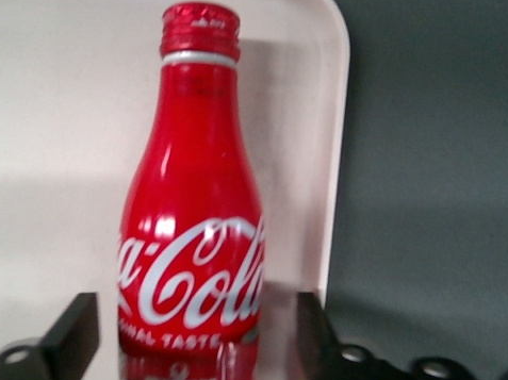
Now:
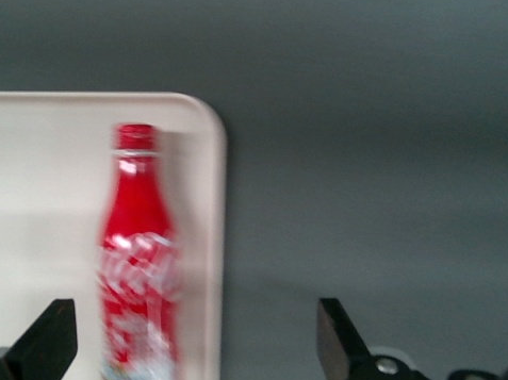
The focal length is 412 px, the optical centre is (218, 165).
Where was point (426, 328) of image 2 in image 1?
out of view
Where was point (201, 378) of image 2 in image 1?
out of view
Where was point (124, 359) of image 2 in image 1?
out of view
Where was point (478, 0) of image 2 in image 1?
out of view
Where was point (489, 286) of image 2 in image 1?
out of view
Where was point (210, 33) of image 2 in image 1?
out of view
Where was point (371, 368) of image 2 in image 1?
on the gripper
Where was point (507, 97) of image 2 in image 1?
out of view
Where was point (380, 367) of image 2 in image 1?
on the gripper
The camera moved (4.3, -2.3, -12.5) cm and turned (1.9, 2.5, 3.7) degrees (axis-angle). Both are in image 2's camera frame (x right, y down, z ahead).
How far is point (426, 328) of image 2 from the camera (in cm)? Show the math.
In image 1: out of view, so can't triangulate
Estimated depth ≈ 28.5 cm
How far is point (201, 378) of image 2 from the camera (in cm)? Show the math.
In image 1: out of view, so can't triangulate
Estimated depth ≈ 29.8 cm
